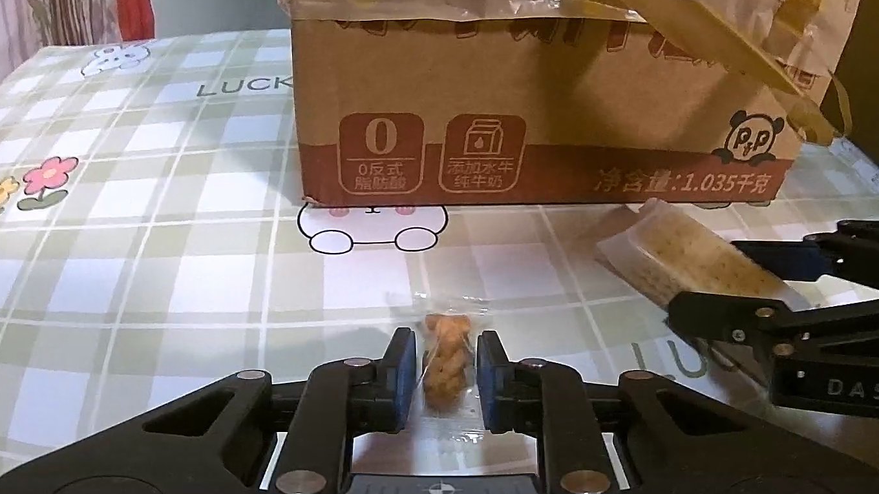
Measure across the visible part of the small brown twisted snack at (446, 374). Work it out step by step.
Actual size ~ 3.3 cm
Opposite edges: (446, 412), (448, 314)
Size in the image = sqrt((448 - 446)**2 + (412 - 314)**2) = 98 px
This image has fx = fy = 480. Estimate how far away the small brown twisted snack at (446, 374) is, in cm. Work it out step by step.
Depth = focal length * actual size / size in the image = 480 * 3.3 / 98 = 16.2 cm
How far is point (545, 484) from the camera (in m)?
0.061
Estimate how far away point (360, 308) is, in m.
0.181
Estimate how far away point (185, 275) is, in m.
0.182
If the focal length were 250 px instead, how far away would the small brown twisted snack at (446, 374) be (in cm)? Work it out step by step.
Depth = focal length * actual size / size in the image = 250 * 3.3 / 98 = 8.4 cm
